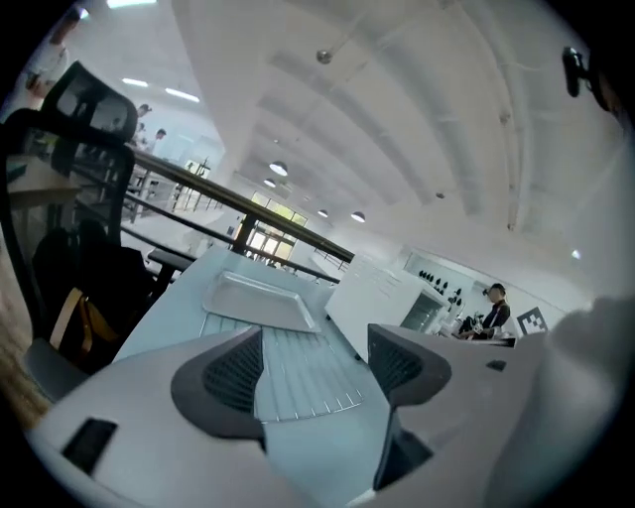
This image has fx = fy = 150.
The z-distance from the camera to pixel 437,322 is 0.491m.
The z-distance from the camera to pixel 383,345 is 0.071m.
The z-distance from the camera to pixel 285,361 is 0.264m.
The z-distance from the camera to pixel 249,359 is 0.070m.
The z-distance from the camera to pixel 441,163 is 2.357m.
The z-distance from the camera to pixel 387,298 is 0.360m.
